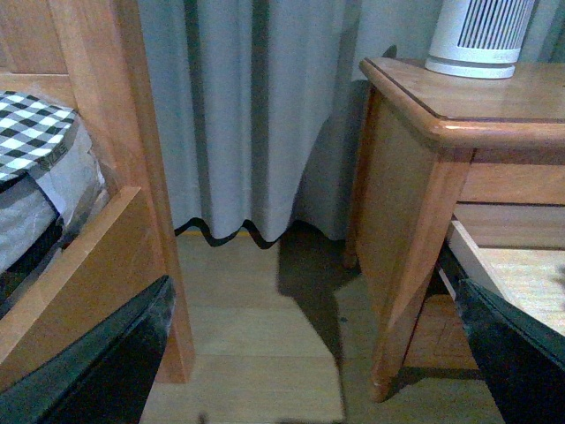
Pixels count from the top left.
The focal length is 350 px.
Who's closer to the camera, the spot at pixel (455, 172) or the spot at pixel (192, 331)?
Answer:
the spot at pixel (455, 172)
nearer the camera? the spot at pixel (233, 108) or the spot at pixel (133, 76)
Answer:
the spot at pixel (133, 76)
Give me the difference in range between the spot at pixel (386, 27) and the spot at pixel (513, 138), the first being farther. (Unit: centimetres) No need to be exact.
Answer:
roughly 34 cm
I'm wondering how far the spot at pixel (233, 108) is from the spot at pixel (133, 76). (Unit: centimetres) No need to be exact.
Answer:
roughly 41 cm
Give the depth of the spot at pixel (71, 222) relative to the camera. (Unit: centimetres) No need to be exact.
Answer:
roughly 32 cm
If you stretched a string from the spot at pixel (455, 172) straight to the spot at pixel (71, 222), how long would it be (centimetres)? No need to be exact.
Answer:
roughly 38 cm
